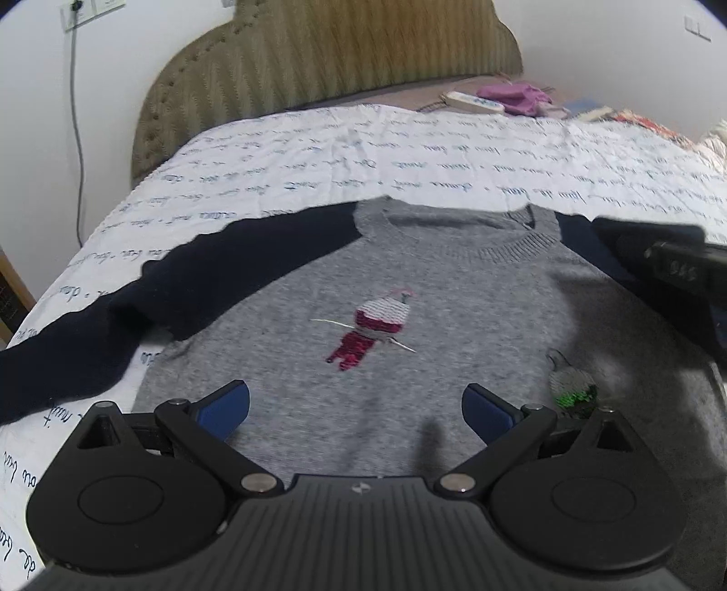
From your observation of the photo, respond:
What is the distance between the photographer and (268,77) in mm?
777

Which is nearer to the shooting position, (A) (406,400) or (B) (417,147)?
(A) (406,400)

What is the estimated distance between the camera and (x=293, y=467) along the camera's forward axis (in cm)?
16.9

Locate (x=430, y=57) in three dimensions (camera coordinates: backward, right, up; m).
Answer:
(-1.072, 0.300, 1.014)

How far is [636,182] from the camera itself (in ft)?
1.198

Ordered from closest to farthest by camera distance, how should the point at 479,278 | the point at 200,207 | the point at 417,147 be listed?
the point at 479,278 < the point at 200,207 < the point at 417,147

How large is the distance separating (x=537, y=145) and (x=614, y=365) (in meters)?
0.420

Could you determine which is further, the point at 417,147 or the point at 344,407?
the point at 417,147

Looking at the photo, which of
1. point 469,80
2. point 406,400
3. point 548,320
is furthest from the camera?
point 469,80

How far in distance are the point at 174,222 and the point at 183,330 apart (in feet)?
0.719

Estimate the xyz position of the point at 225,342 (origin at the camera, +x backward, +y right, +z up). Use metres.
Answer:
(-0.234, -0.093, -0.022)

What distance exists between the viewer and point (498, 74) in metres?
1.299

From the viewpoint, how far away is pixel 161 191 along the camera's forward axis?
0.458 m

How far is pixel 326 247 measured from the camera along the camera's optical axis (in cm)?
30.0

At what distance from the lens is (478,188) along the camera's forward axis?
14.33 inches

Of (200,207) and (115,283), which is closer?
(115,283)

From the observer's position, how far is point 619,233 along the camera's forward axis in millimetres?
187

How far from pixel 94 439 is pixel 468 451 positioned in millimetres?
169

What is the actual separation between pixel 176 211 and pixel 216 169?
0.127 meters

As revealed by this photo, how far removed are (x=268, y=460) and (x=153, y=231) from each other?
343 mm

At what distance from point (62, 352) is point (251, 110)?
2.739 ft

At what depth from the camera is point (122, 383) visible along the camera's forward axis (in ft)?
0.730

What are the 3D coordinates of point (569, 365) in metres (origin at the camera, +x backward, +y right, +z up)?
(-0.192, 0.140, -0.035)
